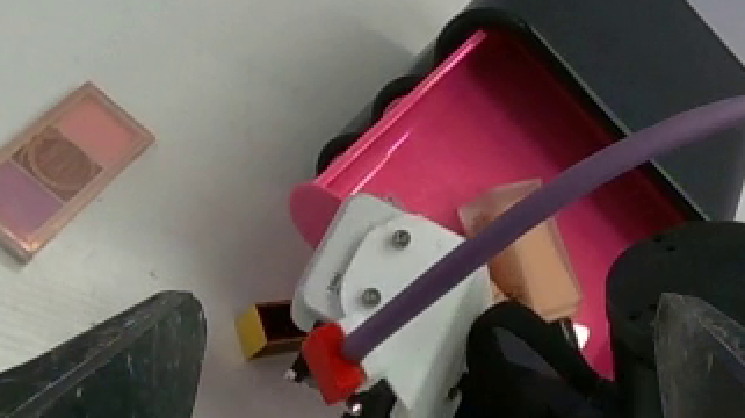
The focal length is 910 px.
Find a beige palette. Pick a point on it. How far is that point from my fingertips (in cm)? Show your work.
Where the fingertips would meet: pixel (425, 313), depth ≈ 14.9 cm
Beige palette: pixel (66, 156), depth ≈ 45.6 cm
Ahead = object depth - fingertip depth = 45.6 - 14.9 = 30.7 cm
Right of the fingertips ≈ -19.2 cm
Down from the fingertips ≈ -4.4 cm
Straight-line distance = √(ahead² + right² + down²) = √(30.7² + (-19.2)² + (-4.4)²) = 36.5 cm
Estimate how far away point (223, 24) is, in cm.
58.6
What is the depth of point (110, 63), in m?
0.511
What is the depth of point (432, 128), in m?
0.463
